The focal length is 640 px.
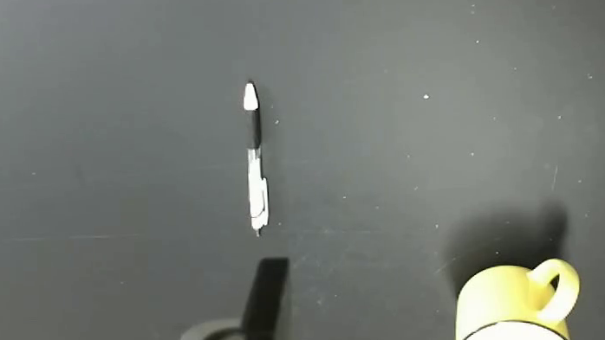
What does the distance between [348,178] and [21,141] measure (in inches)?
11.46

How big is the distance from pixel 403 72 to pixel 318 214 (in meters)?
0.146

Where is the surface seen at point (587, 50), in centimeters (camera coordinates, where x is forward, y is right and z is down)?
(44.3, 20.1, -8.5)

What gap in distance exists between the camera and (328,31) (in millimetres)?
478

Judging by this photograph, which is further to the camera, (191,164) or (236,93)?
(191,164)

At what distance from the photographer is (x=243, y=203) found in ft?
1.840

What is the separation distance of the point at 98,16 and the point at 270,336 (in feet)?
1.458

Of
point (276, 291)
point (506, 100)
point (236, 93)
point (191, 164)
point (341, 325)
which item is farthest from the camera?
point (341, 325)

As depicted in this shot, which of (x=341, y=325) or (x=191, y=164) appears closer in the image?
(x=191, y=164)

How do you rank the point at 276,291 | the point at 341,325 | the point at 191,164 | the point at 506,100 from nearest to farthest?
the point at 276,291, the point at 506,100, the point at 191,164, the point at 341,325

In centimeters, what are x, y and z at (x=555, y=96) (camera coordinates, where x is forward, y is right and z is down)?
(46.2, 18.7, -5.4)

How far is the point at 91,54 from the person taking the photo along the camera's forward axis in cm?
52.9

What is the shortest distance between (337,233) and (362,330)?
110 mm

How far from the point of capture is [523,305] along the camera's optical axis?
0.472 meters

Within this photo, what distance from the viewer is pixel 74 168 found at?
0.581 meters

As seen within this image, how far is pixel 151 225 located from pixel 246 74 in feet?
0.587

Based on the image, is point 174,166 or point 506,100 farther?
point 174,166

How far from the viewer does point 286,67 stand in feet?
1.632

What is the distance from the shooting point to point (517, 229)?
515 mm

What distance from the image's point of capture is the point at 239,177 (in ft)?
1.805

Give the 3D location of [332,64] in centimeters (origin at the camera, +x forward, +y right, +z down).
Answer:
(48.9, 2.3, -8.0)

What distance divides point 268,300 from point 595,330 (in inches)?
19.74

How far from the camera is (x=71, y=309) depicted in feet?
2.163
